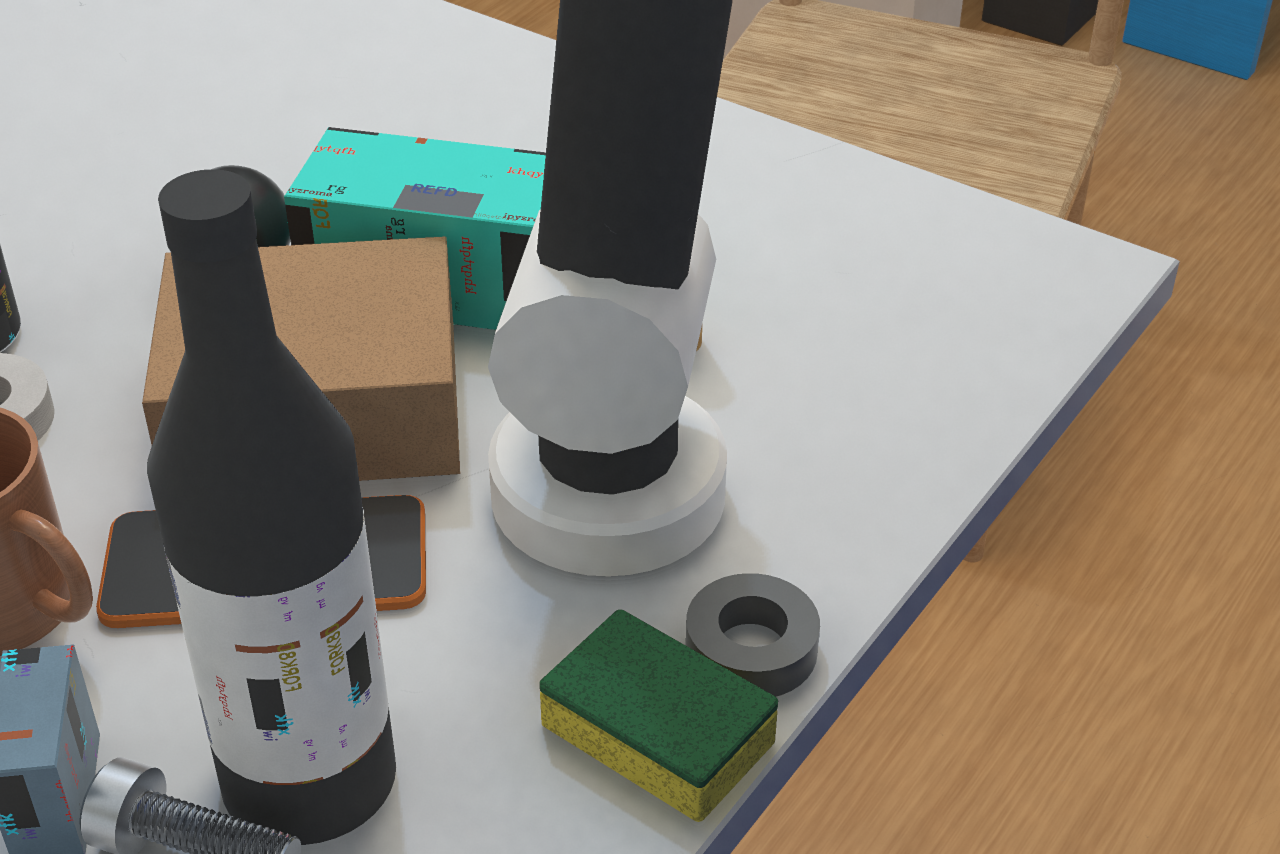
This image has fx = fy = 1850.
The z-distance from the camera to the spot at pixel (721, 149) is 118.9 cm.
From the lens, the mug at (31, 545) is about 83.6 cm away.
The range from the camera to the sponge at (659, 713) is 79.4 cm.
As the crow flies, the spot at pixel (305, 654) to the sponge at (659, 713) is 16.6 cm.
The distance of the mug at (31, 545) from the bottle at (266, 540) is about 22.4 cm.
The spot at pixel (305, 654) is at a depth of 70.5 cm.
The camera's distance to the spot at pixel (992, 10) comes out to 314.1 cm.
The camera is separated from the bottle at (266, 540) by 66.2 cm.
